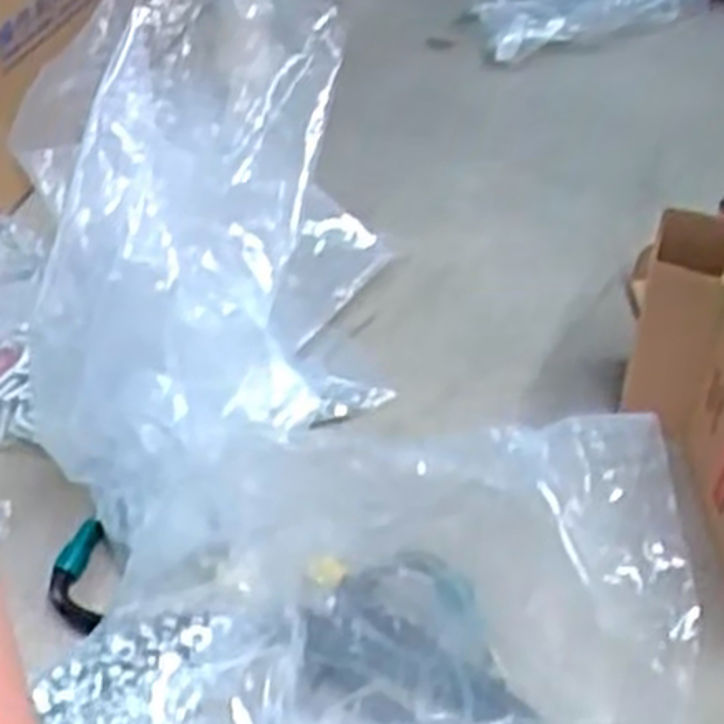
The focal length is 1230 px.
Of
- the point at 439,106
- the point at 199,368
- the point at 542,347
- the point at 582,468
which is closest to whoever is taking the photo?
the point at 582,468

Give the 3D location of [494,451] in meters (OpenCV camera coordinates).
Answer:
(0.041, 0.028, 0.384)

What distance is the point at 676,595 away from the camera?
13.92 inches

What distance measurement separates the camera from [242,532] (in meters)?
0.510

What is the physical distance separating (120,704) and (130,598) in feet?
0.164

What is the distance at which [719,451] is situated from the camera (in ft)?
1.786

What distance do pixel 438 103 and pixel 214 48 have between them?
299 millimetres

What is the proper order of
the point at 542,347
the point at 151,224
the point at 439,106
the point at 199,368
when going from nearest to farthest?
the point at 151,224
the point at 199,368
the point at 542,347
the point at 439,106

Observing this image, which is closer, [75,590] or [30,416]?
[75,590]

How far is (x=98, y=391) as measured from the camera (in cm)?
49.5

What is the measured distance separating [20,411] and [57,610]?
0.119 metres

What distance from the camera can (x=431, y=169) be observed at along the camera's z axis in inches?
29.92

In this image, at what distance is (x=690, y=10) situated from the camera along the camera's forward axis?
0.859 meters

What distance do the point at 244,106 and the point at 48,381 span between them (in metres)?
0.187

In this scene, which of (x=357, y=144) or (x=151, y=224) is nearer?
(x=151, y=224)

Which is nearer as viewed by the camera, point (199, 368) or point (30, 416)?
point (199, 368)

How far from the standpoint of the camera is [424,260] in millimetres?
681

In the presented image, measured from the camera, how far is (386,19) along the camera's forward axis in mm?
863

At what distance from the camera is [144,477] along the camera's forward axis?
0.518m

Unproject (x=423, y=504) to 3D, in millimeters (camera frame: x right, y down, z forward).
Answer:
(20, 47, 405)

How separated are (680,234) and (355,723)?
0.249m

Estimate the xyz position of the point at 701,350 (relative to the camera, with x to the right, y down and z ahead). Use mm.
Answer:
(149, -5, 549)

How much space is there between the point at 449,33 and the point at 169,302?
1.467ft
